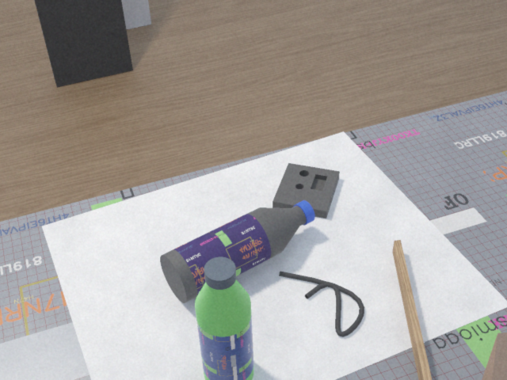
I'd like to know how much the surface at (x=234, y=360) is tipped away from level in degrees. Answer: 90°.
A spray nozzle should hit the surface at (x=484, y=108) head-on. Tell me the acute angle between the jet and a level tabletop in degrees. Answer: 90°.
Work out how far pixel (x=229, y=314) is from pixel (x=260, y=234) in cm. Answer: 19.3 cm.
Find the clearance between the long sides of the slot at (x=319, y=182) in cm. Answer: 1.7 cm.
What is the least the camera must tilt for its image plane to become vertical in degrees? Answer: 41°.
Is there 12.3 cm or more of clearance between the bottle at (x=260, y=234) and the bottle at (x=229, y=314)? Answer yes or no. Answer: No.
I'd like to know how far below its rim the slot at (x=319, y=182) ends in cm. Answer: 0.8 cm.
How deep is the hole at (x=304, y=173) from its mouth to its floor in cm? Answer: 1.0 cm.
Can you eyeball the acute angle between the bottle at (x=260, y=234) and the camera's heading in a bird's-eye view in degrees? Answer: 57°.
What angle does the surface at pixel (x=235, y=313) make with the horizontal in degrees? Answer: 66°.
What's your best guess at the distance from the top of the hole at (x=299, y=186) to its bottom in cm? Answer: 0.8 cm.
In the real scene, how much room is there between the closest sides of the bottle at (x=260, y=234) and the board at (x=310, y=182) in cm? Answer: 2.0 cm.
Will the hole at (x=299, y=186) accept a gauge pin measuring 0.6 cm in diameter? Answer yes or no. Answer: Yes.
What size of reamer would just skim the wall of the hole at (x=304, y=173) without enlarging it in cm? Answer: 1.4 cm.
